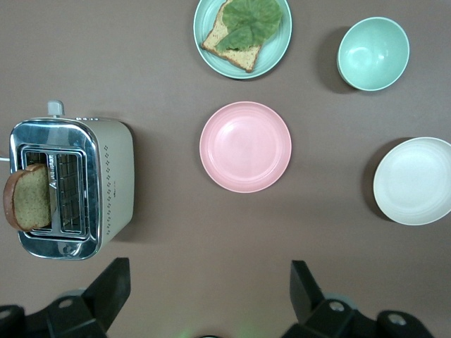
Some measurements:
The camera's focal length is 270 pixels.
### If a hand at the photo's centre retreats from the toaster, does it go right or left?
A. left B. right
B.

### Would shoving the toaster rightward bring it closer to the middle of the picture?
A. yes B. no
A.

